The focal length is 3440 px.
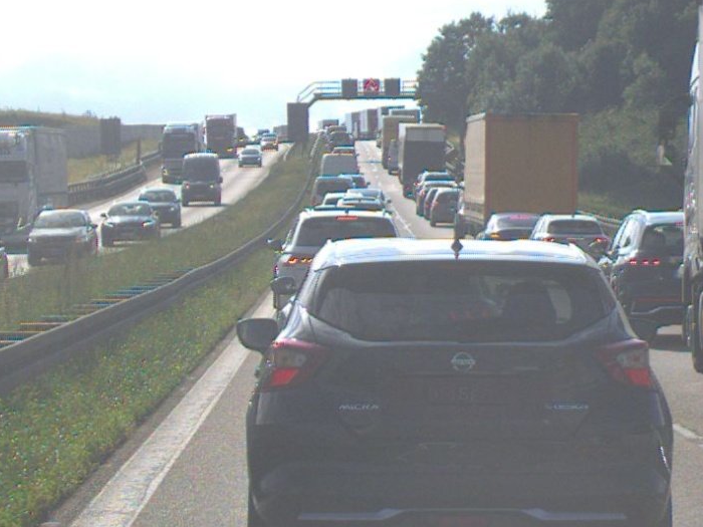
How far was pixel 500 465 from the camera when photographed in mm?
13520

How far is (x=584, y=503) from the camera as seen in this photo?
13.4m

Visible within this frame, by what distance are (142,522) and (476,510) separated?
448 centimetres

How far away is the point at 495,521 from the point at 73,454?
20.9 ft

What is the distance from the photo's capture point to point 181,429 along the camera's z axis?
25.4 m

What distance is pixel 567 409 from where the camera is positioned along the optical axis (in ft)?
44.1

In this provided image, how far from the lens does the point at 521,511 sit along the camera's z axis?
13.4m

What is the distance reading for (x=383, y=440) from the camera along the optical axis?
1347 centimetres

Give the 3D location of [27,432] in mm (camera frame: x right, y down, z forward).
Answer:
(-1753, 908, 18625)

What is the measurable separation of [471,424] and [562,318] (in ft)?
1.77

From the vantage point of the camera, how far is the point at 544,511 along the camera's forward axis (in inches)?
526

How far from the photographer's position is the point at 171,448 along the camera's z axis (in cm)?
2307

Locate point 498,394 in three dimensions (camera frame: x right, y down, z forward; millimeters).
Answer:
(582, 517, 13575)

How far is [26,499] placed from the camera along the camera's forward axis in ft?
55.5

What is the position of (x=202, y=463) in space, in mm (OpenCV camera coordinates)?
(-929, 1243, 21497)
